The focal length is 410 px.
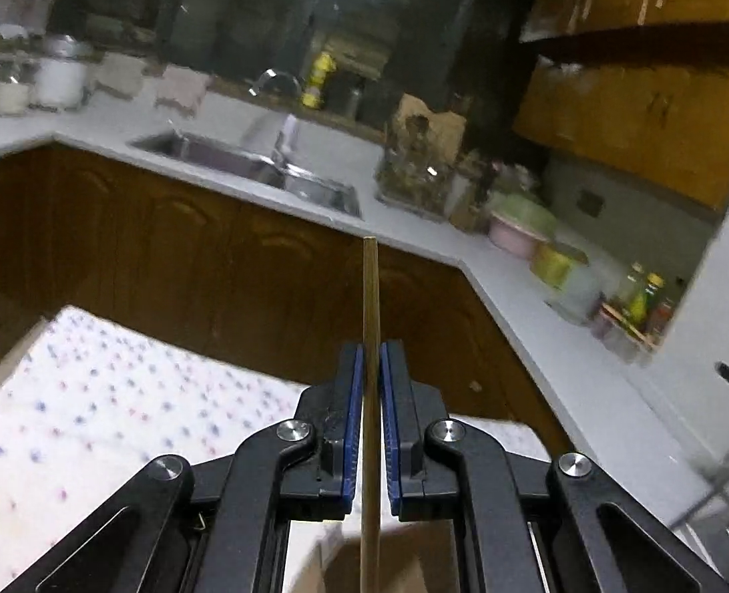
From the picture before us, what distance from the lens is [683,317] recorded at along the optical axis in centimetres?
74.0

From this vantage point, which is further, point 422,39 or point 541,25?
point 422,39

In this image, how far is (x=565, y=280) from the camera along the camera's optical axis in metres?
1.09

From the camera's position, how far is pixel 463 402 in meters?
1.04

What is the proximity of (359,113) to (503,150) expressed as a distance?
2.337 ft

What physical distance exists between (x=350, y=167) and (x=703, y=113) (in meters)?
1.31

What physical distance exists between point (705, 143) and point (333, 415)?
106.8 centimetres

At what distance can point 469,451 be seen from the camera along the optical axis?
0.08 m

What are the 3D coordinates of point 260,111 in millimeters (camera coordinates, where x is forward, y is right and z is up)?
(1508, -427, 736)

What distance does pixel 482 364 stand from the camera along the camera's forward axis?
3.305 feet

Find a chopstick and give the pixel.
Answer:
(370, 288)

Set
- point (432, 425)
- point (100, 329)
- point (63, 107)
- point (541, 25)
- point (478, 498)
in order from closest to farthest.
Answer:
point (478, 498)
point (432, 425)
point (100, 329)
point (63, 107)
point (541, 25)

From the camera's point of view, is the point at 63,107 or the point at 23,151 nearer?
the point at 23,151

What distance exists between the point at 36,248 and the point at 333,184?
117.5 centimetres

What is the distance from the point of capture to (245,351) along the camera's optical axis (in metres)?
1.37

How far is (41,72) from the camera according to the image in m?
0.98

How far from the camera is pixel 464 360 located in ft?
3.64

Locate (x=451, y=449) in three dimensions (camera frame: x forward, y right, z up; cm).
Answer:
(8.1, 1.8, -3.2)
